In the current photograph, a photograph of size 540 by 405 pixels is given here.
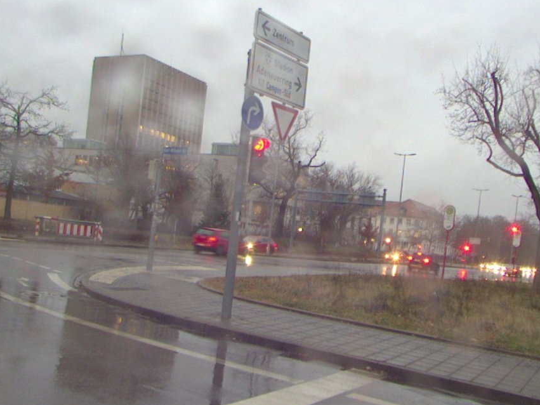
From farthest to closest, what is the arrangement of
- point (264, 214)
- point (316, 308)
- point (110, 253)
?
point (264, 214)
point (110, 253)
point (316, 308)

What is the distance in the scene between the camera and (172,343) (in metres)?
8.69

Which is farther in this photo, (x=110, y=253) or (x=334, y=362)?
(x=110, y=253)

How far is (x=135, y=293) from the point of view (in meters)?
13.1

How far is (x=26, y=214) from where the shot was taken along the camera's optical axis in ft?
220

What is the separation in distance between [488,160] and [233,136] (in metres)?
19.1

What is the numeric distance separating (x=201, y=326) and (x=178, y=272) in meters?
8.21

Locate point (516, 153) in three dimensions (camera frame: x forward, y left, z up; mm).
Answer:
(25785, -9930, 1883)

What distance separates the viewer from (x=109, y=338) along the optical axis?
8.44 metres

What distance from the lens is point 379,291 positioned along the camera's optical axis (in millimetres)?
16966

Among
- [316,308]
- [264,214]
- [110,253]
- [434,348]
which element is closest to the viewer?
[434,348]

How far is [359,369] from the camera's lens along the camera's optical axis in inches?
333

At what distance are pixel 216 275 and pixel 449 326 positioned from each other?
792 cm

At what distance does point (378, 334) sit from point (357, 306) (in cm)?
250

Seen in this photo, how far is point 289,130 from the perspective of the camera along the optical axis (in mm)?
11800

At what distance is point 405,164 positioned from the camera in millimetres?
73560

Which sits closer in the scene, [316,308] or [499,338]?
[499,338]

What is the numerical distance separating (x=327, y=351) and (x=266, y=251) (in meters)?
40.6

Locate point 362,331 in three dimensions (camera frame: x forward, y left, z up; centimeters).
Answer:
(1117, -166, -223)

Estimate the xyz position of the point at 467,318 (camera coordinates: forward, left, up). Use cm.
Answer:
(1270, -402, -228)

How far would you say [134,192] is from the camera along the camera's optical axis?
7610 cm

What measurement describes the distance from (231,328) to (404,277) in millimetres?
12845

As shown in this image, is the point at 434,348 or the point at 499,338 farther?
the point at 499,338
